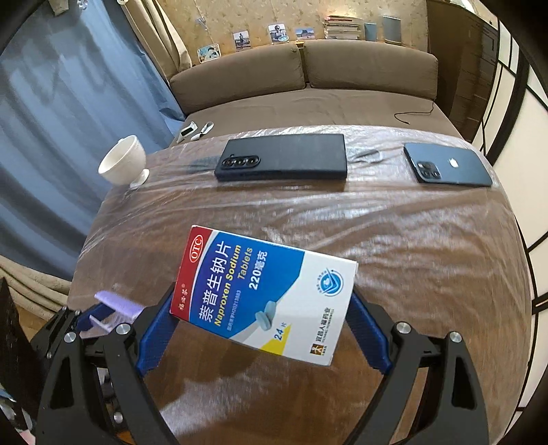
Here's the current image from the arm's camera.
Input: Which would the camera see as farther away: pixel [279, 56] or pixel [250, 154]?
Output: pixel [279, 56]
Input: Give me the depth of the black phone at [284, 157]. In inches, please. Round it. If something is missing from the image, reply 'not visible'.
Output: 9 inches
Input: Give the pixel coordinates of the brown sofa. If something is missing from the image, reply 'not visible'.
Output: [308, 68]
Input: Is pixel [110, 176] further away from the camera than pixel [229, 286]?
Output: yes
